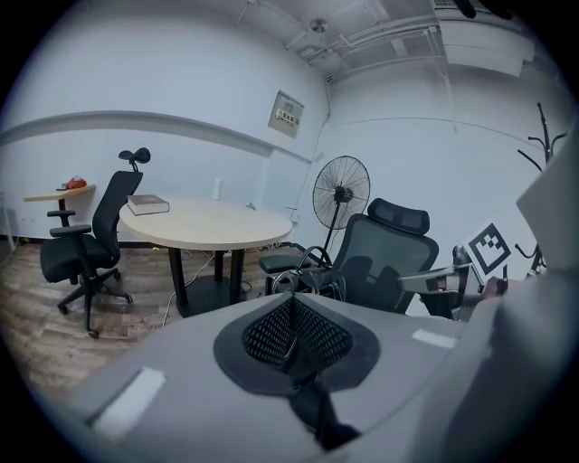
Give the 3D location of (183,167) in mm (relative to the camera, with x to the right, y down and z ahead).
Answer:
(-1103, -654, 1125)

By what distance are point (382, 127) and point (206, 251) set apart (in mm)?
2543

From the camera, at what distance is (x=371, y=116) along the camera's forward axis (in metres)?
1.204

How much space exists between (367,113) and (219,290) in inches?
98.98

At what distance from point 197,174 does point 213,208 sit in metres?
0.877

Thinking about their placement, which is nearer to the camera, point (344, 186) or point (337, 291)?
point (337, 291)

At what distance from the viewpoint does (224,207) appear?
807 millimetres

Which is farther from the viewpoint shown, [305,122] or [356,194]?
[305,122]

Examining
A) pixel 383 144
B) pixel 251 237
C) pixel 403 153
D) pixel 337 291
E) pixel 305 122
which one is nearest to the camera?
pixel 337 291

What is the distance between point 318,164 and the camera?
5.921ft

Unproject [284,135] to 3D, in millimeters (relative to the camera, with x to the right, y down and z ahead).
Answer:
(-68, -1211, 1517)

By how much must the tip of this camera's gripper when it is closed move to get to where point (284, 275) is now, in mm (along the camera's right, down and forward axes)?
(-21, 56, 213)

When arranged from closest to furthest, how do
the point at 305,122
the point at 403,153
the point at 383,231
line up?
the point at 383,231 → the point at 403,153 → the point at 305,122

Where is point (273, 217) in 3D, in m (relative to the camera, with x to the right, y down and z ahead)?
(-0.103, -0.085, 0.860)

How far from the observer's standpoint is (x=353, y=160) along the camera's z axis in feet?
3.698

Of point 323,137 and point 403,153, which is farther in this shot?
point 323,137

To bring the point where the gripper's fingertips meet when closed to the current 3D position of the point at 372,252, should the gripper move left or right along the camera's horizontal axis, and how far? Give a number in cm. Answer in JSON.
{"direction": "right", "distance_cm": 41.4}

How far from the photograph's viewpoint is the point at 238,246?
0.407 m

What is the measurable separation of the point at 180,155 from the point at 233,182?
65.8 centimetres

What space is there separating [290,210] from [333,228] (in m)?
0.817

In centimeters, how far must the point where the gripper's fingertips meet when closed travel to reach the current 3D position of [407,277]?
20.1

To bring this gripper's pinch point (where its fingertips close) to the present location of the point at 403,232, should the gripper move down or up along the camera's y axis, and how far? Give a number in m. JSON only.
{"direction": "up", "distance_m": 0.043}

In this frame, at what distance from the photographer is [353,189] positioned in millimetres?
1200

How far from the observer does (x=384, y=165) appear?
1.189 meters

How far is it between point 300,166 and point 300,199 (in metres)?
0.478

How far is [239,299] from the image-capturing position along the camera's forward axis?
0.844 m

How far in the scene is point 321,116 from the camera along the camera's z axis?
1.668 metres
